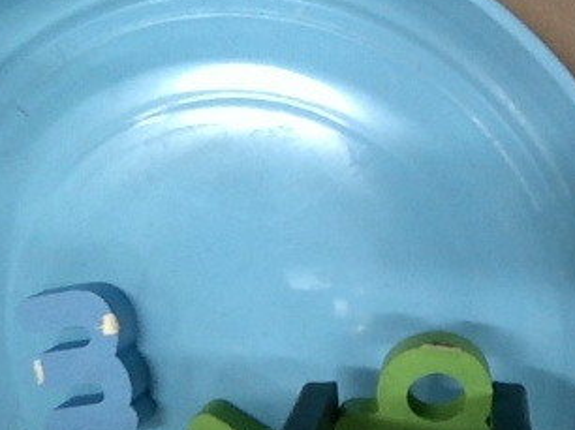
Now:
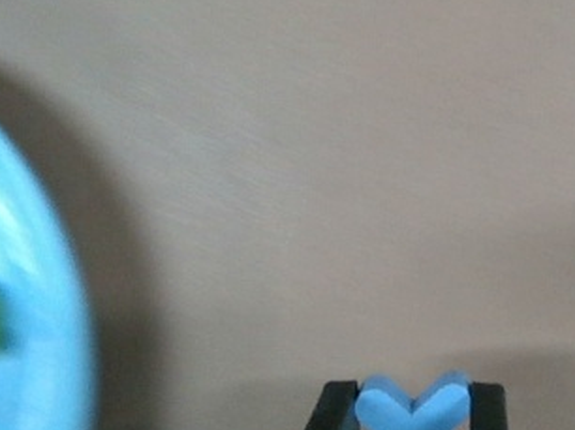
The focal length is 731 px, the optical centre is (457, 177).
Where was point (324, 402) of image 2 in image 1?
on the gripper
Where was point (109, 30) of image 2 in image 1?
out of view
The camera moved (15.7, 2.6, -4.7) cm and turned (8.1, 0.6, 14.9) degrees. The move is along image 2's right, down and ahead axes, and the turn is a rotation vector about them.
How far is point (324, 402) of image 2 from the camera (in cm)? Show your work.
Same point in image 1: it moves with the camera, so can't triangulate
Depth by eye: about 15.1 cm
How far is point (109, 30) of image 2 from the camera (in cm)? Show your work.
Same point in image 1: out of view, so can't triangulate
Depth by eye: about 21.6 cm
